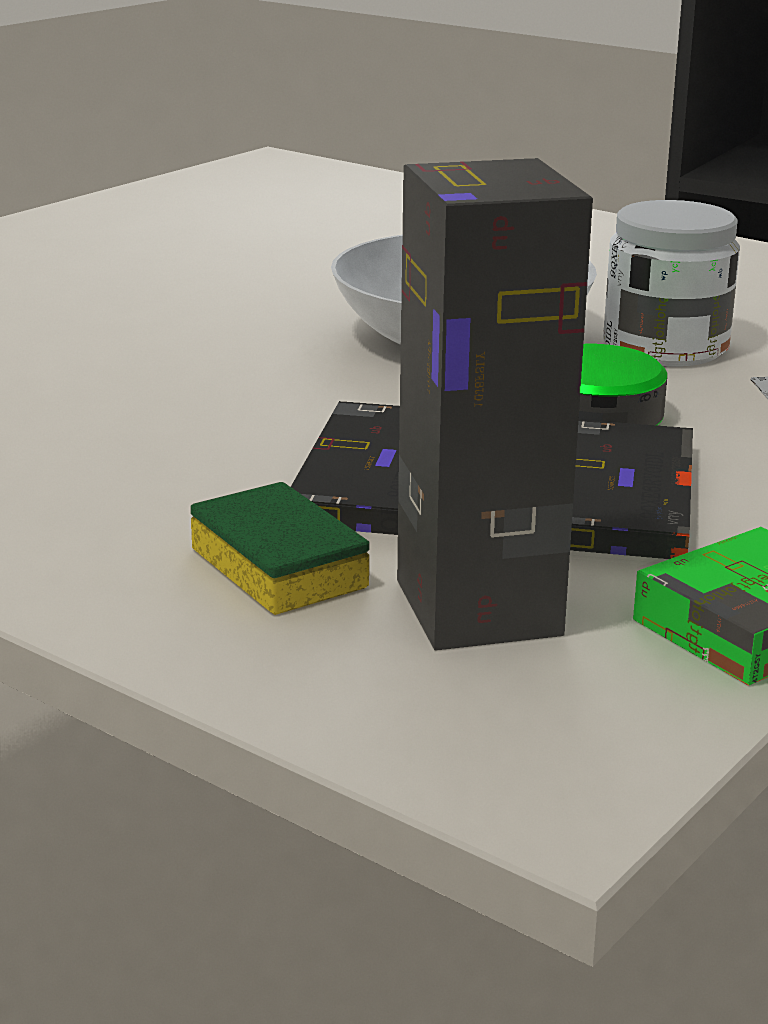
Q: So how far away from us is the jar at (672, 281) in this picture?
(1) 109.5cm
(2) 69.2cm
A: 1
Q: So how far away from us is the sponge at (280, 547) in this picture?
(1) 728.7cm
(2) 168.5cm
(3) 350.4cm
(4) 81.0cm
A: 4
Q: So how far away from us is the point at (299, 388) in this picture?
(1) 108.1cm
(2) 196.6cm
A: 1
